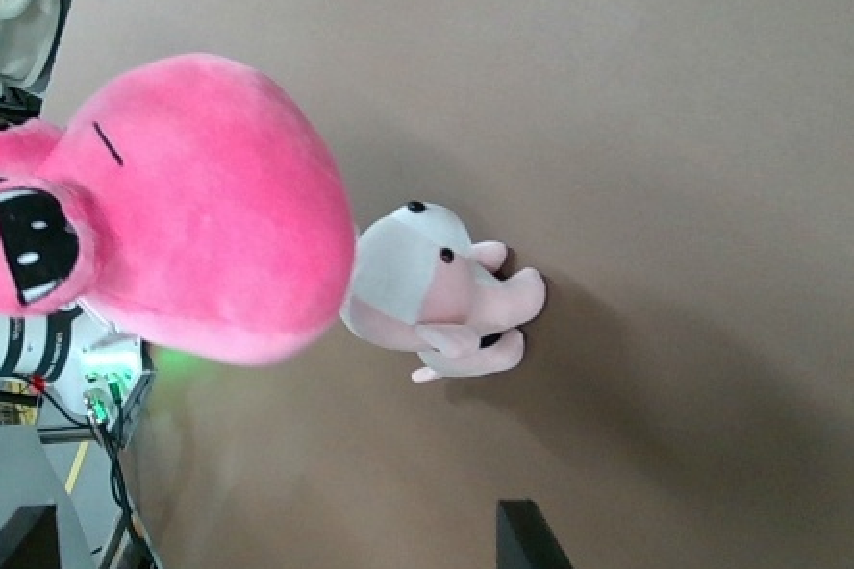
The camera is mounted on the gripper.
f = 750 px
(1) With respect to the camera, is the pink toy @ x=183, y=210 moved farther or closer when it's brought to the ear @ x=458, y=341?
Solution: Farther
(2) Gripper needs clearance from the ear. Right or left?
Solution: Left
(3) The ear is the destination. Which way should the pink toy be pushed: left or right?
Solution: Right
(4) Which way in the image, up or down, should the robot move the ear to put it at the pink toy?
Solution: Up
